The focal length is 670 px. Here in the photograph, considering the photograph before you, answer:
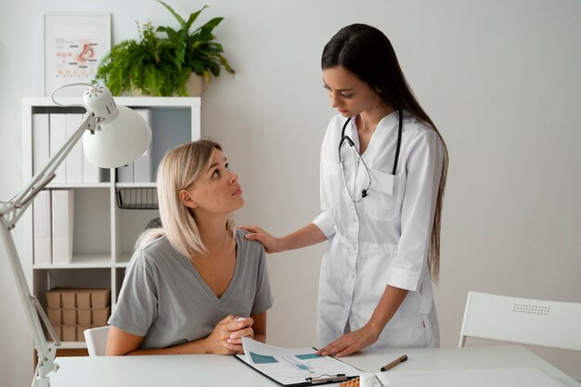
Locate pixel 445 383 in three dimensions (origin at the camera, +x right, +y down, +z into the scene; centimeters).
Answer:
(34, 42, 148)

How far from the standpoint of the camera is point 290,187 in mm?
3424

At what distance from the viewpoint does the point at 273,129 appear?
3.39 metres

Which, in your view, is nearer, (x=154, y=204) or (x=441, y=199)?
(x=441, y=199)

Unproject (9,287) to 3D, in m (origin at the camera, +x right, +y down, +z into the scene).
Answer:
(-1.36, 0.45, 3.26)

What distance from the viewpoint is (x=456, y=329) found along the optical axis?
3.55 m

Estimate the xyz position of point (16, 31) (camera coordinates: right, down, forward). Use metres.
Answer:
(-1.32, -0.78, 3.23)

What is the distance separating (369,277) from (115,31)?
1996mm

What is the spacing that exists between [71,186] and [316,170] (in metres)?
1.19

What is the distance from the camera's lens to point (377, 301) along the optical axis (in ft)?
6.42

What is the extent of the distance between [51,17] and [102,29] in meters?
0.25

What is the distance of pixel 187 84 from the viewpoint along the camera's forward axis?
3.21m

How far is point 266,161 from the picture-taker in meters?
3.40

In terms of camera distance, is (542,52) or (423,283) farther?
(542,52)

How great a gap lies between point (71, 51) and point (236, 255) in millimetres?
1816

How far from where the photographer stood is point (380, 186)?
1.89 metres

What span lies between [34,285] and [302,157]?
4.59ft

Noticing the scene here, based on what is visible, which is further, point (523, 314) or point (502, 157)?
point (502, 157)

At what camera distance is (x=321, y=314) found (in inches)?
82.4

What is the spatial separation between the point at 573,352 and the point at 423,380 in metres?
2.47

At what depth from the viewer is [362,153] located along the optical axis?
2.00 metres
